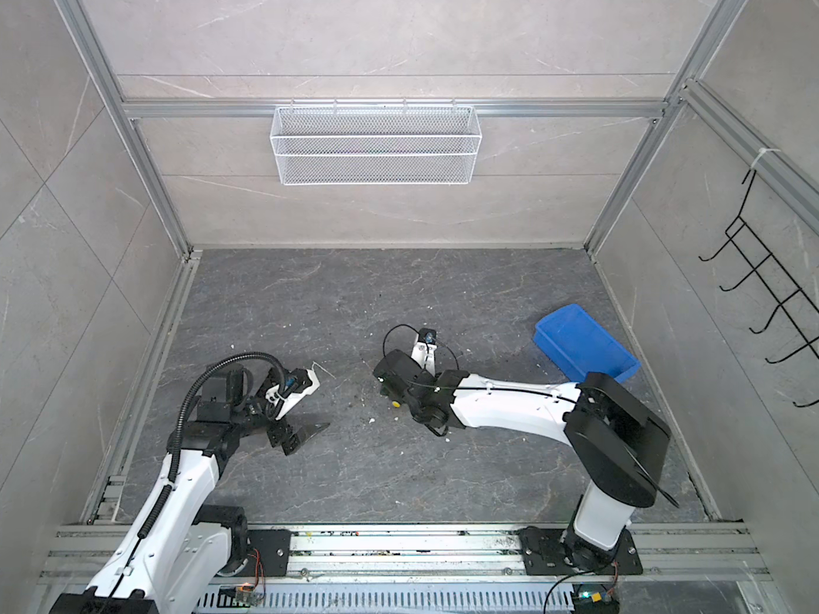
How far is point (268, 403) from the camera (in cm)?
69.1
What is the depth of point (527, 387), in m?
0.56
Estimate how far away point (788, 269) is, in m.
0.70
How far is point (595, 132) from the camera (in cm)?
101.0
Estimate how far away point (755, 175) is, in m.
0.74
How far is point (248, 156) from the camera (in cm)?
104.0
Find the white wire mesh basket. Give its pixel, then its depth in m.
(306, 152), 0.959 m
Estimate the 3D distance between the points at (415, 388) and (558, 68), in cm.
72.6
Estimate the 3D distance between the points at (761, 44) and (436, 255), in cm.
76.3
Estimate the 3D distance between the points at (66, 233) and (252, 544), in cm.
65.9
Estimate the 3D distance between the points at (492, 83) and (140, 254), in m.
0.90
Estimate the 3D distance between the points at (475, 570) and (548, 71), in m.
0.97
